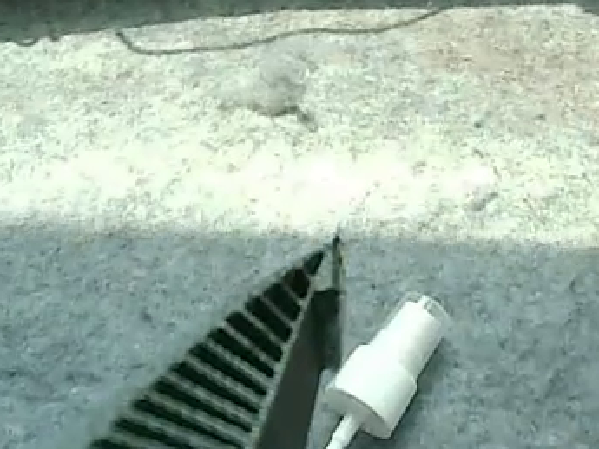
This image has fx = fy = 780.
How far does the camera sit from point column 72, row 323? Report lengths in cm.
I'd say 28 cm.
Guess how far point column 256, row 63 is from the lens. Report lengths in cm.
It's roughly 33 cm from the lens.
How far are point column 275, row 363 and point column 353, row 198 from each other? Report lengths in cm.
Around 18 cm, point to point.
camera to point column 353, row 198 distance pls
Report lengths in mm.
Roughly 289 mm from the viewpoint.
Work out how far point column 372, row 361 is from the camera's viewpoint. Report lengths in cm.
Roughly 23 cm from the viewpoint.
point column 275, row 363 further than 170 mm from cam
no
